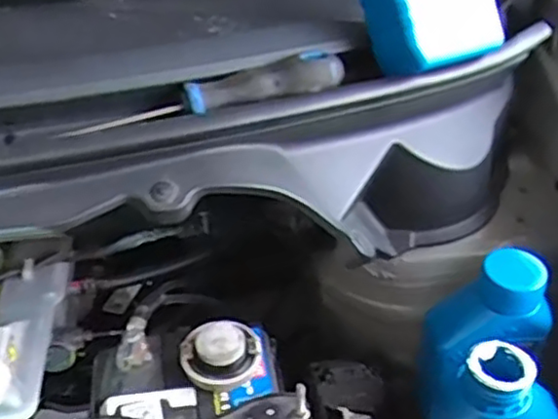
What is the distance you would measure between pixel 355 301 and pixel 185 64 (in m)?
0.28

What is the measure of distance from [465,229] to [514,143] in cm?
15.2

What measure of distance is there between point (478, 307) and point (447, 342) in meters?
0.03

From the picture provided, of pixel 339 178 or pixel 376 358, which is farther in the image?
pixel 376 358

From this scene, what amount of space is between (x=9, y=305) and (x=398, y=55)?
1.170ft

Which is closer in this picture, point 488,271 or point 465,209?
point 488,271

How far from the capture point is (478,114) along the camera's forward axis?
20.59 inches

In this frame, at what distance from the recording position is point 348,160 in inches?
19.13

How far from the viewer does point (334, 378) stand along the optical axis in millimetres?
502

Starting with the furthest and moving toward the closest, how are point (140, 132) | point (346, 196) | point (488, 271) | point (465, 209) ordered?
1. point (465, 209)
2. point (346, 196)
3. point (488, 271)
4. point (140, 132)

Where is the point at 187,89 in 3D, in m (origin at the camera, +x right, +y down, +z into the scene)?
(-0.053, -0.070, 0.391)

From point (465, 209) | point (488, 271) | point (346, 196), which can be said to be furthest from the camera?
point (465, 209)

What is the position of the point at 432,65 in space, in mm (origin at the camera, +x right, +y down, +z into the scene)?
(96, -90, 420)

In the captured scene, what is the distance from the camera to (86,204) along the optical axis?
0.40 metres

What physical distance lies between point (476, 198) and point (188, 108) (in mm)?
254

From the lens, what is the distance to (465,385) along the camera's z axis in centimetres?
37.8

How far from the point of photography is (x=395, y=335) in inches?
22.51

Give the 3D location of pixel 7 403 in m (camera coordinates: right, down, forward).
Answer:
(-0.172, 0.123, 0.426)

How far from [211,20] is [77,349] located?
1.190 feet

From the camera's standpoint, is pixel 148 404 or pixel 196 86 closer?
pixel 196 86

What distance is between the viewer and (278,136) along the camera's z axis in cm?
44.8

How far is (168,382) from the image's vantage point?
46.2cm

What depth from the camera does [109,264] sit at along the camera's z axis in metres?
0.70
